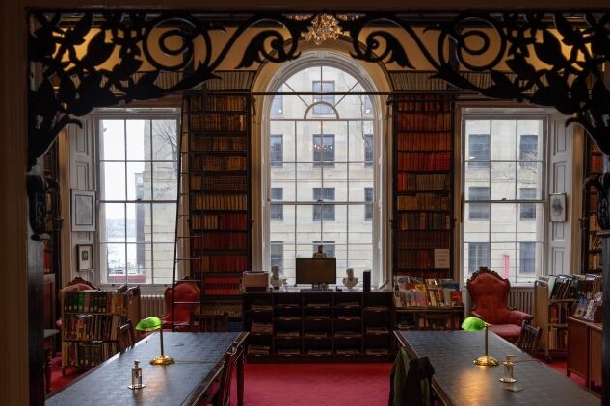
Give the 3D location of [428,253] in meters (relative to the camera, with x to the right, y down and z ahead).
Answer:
(1.90, 0.78, 7.64)

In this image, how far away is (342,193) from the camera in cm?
828

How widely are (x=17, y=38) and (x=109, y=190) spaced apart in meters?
7.18

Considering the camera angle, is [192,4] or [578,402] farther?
[578,402]

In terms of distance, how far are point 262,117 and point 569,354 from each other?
5409 millimetres

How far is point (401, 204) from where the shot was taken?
7645mm

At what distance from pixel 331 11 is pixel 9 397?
5.38 ft

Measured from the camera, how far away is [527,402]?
2972 millimetres

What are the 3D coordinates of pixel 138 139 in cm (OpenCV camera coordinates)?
(-274, -106, 844)

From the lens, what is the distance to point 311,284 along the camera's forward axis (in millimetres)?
7464

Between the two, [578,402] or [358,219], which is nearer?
[578,402]

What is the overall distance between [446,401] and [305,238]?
17.6ft

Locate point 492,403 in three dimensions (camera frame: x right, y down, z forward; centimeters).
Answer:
(113, 121, 297)

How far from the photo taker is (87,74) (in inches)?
69.7

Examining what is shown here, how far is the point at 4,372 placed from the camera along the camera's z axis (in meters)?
1.67

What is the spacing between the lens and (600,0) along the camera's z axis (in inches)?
62.7

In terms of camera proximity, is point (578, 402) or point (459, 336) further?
point (459, 336)

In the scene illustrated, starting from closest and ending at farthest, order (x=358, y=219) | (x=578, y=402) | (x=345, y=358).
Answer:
(x=578, y=402) → (x=345, y=358) → (x=358, y=219)

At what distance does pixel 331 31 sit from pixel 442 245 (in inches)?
155

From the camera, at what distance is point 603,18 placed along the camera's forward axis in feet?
5.37

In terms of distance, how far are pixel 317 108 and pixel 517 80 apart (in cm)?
663

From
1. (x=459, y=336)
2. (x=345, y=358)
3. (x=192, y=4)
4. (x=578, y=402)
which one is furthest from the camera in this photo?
(x=345, y=358)

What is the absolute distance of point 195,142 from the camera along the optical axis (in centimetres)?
775
